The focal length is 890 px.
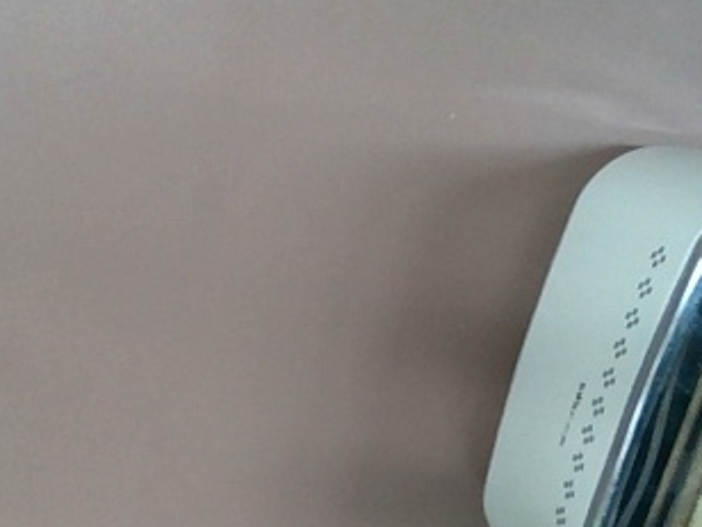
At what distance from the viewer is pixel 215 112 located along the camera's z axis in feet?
1.62

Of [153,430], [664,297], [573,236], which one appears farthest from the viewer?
[153,430]

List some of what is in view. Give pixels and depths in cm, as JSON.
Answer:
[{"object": "toaster", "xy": [589, 455], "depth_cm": 38.7}]

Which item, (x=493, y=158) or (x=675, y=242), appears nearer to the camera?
(x=675, y=242)

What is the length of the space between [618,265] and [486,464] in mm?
177

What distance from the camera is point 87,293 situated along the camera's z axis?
50.8cm

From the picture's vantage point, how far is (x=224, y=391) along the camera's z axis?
52.4cm

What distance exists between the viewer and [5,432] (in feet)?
1.71

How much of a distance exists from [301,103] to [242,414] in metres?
0.18

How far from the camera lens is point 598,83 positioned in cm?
50.6

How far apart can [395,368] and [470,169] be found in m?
0.12

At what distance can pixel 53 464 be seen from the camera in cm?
52.5

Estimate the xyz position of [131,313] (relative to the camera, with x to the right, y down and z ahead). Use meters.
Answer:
(-0.130, 0.029, 0.511)

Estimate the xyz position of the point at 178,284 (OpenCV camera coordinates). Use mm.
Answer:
(-101, 12, 510)

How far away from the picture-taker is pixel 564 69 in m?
0.50

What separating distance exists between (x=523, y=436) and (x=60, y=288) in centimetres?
27.5

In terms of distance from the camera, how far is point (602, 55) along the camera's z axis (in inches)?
19.82
